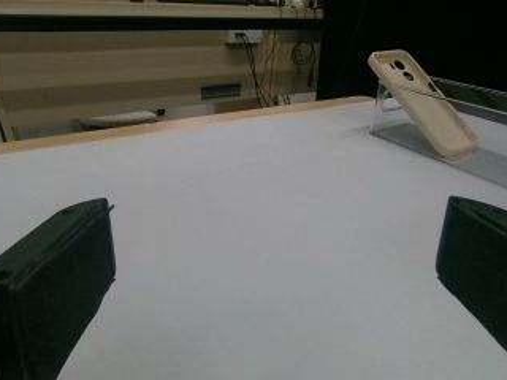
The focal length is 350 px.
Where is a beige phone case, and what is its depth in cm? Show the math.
Pixel: (449, 133)
Opposite edges: (380, 50), (463, 151)
Span in the image = sqrt((463 - 380)**2 + (151 - 50)**2) = 131 px
Physical span ~ 17.3 cm
Distance = focal length * physical span / span in the image = 350 * 17.3 / 131 = 46.2 cm
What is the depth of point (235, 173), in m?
0.360
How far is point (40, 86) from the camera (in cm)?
126.3
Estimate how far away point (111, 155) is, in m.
0.386
